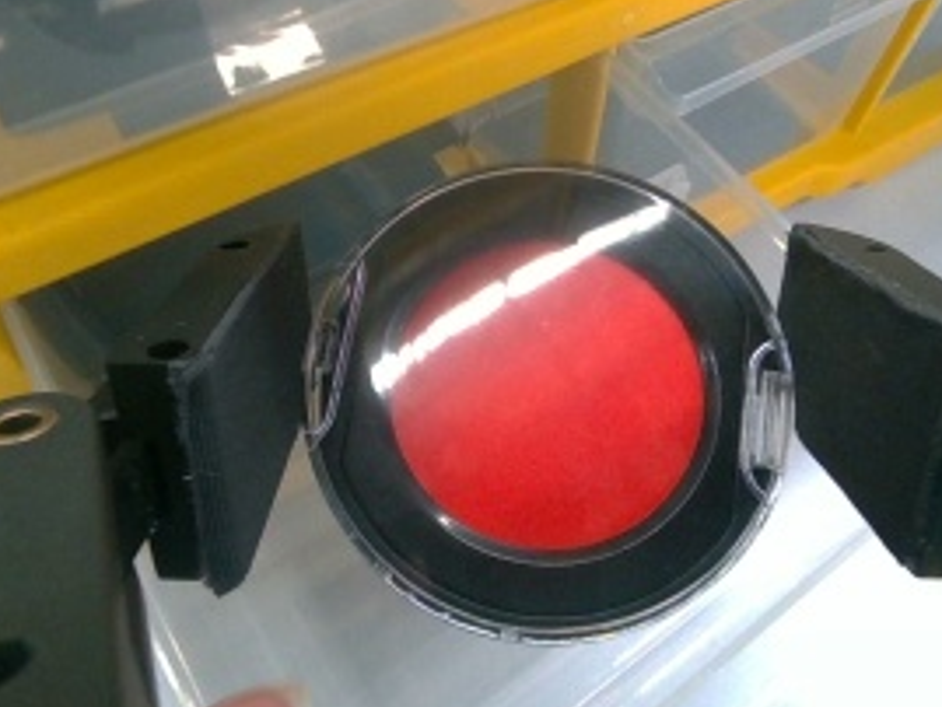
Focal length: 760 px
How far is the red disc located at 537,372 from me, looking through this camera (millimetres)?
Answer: 90
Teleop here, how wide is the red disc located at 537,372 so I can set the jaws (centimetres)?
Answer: 3.6
